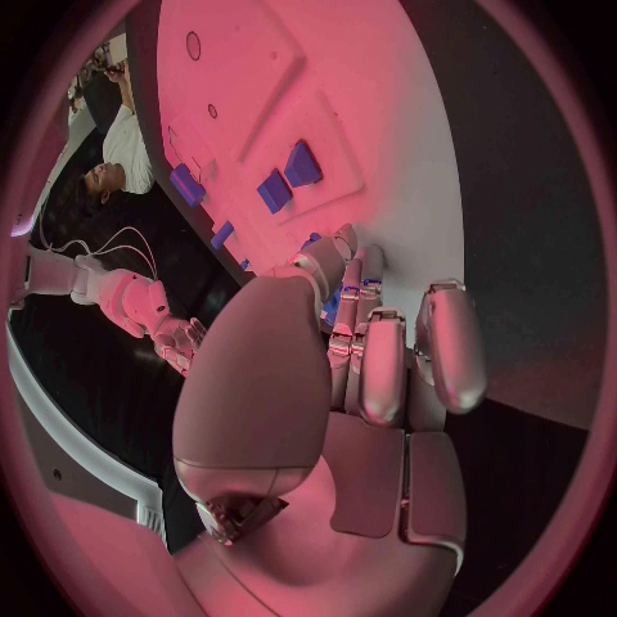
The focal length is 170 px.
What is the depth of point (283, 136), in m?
0.090
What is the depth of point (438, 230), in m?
0.083
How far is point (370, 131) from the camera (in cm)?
6.9
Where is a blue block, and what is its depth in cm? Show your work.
Pixel: (301, 170)
Edge pixels: (292, 151), (308, 183)
Size in pixels = √((308 − 292)² + (183 − 151)²) = 36 px
Physical size ≈ 1.9 cm
Depth = focal length × physical size / size in pixels = 170 × 1.9 / 36 = 9.0 cm
